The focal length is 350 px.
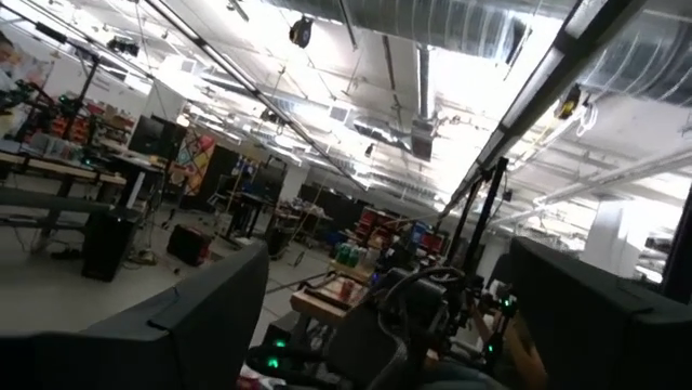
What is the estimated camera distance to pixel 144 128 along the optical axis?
4.18 meters

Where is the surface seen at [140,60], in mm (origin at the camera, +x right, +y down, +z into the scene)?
(-3200, -2114, 5333)

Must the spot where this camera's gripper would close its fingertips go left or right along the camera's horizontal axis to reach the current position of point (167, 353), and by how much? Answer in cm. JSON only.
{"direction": "left", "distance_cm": 4.1}

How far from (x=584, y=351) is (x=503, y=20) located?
2491 mm

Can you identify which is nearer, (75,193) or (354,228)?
(75,193)

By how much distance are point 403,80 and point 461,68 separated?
888mm

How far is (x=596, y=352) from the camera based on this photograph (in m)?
0.07

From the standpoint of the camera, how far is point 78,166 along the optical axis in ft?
10.13

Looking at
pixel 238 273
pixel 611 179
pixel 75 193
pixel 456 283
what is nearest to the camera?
pixel 238 273

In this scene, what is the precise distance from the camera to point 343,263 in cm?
226.0

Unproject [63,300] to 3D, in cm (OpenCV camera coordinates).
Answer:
(-206.9, 74.5, 251.4)

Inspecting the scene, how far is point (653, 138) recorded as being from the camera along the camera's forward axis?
3333mm

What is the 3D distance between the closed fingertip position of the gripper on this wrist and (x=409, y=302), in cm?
27.8

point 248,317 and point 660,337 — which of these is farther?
point 248,317

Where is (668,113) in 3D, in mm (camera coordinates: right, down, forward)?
(2714, -715, 2933)

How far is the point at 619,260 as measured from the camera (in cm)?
408.8

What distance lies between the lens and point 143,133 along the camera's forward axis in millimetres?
4167

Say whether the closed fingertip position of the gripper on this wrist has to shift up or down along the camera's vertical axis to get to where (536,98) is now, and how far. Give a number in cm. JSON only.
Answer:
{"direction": "up", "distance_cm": 58.7}

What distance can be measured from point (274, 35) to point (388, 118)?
2114 mm

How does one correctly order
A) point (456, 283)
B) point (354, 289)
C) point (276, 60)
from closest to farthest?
point (456, 283) < point (354, 289) < point (276, 60)

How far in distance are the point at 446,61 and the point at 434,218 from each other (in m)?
2.90

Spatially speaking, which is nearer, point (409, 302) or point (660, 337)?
point (660, 337)

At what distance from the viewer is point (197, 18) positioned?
4468 millimetres

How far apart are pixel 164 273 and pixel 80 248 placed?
79.8 centimetres

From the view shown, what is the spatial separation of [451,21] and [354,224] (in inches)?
155.76

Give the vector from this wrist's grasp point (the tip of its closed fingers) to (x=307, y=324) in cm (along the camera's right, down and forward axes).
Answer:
(-24.2, 70.2, 188.7)

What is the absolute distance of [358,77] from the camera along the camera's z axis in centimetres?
448.0
